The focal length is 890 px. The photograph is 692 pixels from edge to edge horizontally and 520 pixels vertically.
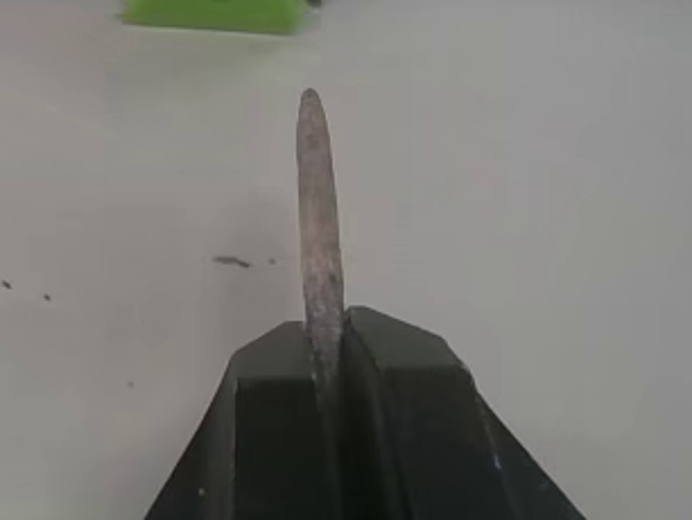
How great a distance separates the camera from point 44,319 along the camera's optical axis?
0.396 feet

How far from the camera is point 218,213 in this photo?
0.448 ft

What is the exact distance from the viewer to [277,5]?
15.0cm

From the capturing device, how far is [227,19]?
0.15m

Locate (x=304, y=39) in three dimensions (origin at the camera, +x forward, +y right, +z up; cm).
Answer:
(16.0, -0.8, 4.0)

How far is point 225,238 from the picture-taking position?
13.4 cm

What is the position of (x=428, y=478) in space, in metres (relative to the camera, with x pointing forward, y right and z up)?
(0.066, 0.006, -0.016)

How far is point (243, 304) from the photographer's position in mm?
129

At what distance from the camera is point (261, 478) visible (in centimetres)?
6.6

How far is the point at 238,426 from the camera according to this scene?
7.0cm

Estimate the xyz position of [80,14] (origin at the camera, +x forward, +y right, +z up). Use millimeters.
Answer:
(151, -46, 43)

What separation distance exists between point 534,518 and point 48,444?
0.232ft

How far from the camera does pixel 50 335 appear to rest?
4.73 inches

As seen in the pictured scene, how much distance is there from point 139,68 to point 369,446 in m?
0.10
